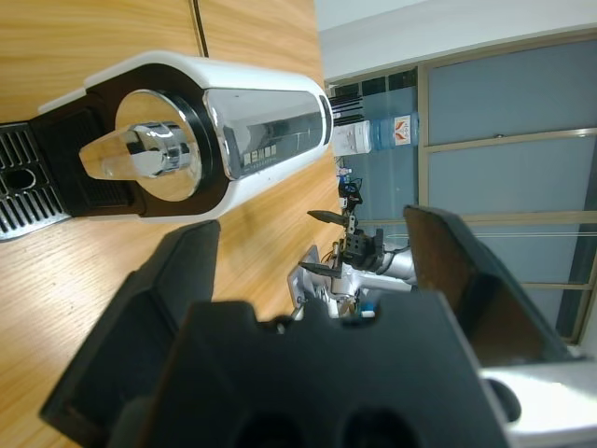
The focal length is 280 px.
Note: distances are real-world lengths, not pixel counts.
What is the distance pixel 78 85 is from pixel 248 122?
22.9 cm

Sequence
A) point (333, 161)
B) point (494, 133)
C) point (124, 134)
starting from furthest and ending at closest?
1. point (494, 133)
2. point (333, 161)
3. point (124, 134)

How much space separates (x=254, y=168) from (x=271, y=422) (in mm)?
164

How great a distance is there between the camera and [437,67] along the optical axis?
1.866m

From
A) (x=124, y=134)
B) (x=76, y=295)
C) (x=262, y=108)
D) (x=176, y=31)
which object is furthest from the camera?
(x=176, y=31)

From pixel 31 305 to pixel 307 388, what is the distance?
0.312m

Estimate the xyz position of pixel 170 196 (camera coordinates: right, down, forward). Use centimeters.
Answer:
(-8.8, -3.0, 18.2)

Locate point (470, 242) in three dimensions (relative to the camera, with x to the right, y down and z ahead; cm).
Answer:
(5.2, 0.0, 8.6)

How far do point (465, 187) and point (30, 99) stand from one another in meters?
2.393

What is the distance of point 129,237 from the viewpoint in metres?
0.322

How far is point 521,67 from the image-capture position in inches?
67.29

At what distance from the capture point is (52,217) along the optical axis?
23.2 centimetres

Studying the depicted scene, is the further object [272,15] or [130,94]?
[272,15]

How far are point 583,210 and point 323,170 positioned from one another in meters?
2.109

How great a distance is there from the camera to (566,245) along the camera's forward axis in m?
2.012

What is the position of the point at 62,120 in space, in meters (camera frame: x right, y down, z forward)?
(-0.178, -0.089, 0.200)

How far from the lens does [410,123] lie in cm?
184.2

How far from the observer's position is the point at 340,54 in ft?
6.124

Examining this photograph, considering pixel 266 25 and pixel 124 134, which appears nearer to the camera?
pixel 124 134

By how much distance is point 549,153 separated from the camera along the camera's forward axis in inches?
72.02

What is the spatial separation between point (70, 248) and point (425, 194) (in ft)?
7.647

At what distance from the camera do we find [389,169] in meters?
2.272

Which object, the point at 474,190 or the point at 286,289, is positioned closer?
the point at 286,289
